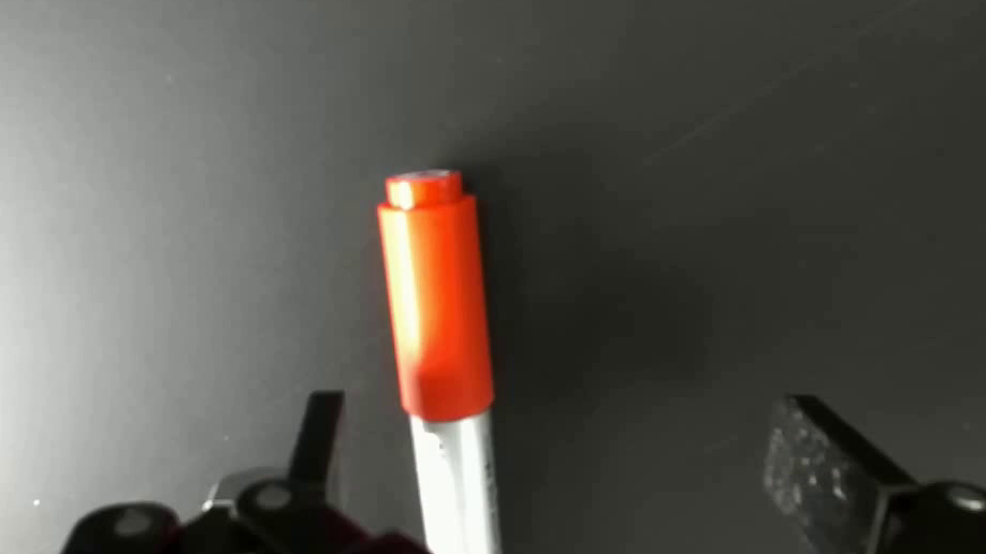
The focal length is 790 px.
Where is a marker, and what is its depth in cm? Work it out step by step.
Position in the image: (428, 214)
Edges: (399, 388), (491, 379)
Size in the image = sqrt((491 - 399)^2 + (388 - 379)^2) = 92 px
Physical size: about 1.8 cm
Distance = focal length * physical size / size in the image = 790 * 1.8 / 92 = 15.5 cm
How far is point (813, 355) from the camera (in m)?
0.168
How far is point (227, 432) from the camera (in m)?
0.181
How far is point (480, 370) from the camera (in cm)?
15.5
